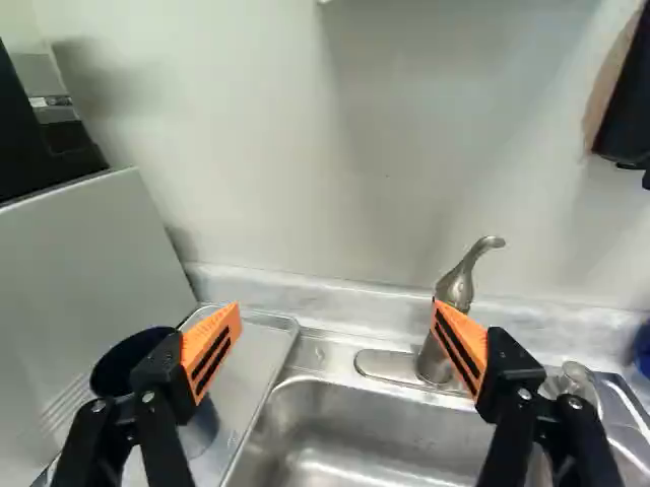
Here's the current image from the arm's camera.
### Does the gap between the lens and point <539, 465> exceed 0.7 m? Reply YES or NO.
NO

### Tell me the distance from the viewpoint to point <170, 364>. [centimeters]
It's about 11.0 cm away.

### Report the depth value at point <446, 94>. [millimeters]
297 mm or so.

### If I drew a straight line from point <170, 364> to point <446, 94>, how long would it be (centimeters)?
Roughly 37.6 cm.

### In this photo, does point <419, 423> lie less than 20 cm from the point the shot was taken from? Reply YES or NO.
NO

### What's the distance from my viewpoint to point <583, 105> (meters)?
Looks like 0.271 m.

